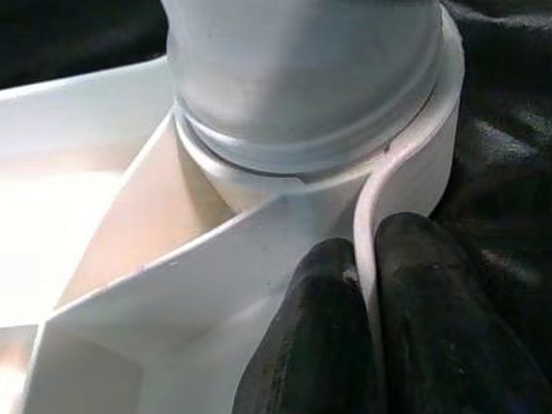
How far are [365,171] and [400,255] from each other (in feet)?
0.065

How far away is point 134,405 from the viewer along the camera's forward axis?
0.439 feet

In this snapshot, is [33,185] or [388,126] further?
[33,185]

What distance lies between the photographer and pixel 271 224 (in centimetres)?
10.5

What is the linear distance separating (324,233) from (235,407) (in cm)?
4.4

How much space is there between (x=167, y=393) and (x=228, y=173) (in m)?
0.062

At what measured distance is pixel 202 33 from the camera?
8.0 cm

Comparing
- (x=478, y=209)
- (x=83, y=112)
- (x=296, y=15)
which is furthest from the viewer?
(x=83, y=112)

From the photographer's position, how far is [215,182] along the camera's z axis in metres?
0.106

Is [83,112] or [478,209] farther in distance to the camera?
[83,112]

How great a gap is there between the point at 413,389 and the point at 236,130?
0.050 m

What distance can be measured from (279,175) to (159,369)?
6.5cm

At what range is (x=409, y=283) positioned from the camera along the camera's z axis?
72 mm

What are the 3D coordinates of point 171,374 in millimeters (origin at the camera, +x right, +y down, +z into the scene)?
(-24, 40, 136)

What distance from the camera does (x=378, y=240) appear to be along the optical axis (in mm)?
84

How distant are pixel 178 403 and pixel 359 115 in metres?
0.084

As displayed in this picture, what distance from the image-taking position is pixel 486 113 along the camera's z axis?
125mm

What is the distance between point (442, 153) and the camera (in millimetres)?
103

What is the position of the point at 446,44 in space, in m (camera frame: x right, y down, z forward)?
(0.031, -0.029, 0.098)

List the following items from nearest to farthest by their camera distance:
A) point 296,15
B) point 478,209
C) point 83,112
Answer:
1. point 296,15
2. point 478,209
3. point 83,112

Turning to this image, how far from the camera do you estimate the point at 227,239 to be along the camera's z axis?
109mm

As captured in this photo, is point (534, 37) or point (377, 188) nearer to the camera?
point (377, 188)

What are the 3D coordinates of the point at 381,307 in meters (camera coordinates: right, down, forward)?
(0.014, 0.013, 0.075)
